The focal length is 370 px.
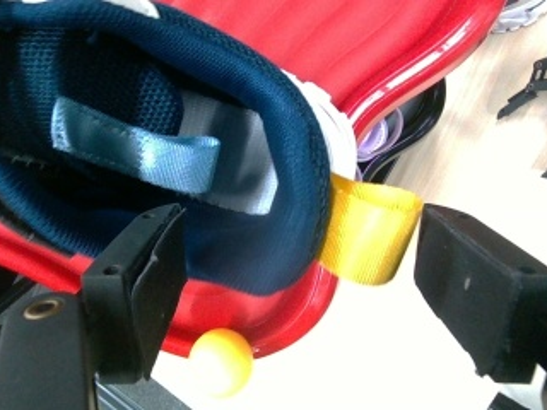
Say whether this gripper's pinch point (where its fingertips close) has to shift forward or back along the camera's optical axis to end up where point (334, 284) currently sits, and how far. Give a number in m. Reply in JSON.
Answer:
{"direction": "forward", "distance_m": 0.072}

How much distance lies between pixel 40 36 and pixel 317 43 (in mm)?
136

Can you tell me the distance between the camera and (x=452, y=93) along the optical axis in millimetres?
460

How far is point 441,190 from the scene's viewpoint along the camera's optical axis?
0.464m

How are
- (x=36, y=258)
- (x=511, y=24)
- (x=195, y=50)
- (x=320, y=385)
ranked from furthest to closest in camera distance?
(x=320, y=385)
(x=511, y=24)
(x=36, y=258)
(x=195, y=50)

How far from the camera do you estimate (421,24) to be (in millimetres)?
184

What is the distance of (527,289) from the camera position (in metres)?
0.065

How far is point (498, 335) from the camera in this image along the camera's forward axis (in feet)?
0.231

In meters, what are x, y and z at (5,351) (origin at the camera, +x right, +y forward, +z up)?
(-0.039, 0.053, -0.022)

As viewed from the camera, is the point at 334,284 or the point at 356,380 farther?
the point at 356,380

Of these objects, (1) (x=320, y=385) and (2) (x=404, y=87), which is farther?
(1) (x=320, y=385)

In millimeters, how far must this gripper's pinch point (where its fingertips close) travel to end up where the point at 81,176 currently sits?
80

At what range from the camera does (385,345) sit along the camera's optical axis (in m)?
0.482

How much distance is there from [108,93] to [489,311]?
0.121 meters

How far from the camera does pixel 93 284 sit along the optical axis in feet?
0.209

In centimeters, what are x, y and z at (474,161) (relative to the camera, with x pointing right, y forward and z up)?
(24.4, 45.4, 5.3)

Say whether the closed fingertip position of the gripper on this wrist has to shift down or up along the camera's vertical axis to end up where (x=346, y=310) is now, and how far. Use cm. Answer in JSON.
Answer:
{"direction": "down", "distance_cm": 13.2}

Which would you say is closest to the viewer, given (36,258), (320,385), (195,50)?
(195,50)

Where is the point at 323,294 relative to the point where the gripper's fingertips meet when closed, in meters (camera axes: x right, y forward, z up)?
(0.018, 0.071, -0.037)

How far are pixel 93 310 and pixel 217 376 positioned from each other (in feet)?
0.386

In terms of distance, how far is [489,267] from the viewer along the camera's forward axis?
2.84 inches

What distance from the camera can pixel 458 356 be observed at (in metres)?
0.459

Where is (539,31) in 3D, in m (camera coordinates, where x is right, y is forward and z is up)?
(0.310, 0.436, 0.203)

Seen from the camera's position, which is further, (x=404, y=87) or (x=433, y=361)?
(x=433, y=361)

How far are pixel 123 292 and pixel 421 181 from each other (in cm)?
45.9

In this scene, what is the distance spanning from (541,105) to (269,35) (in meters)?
0.387

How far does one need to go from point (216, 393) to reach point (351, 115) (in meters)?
0.147
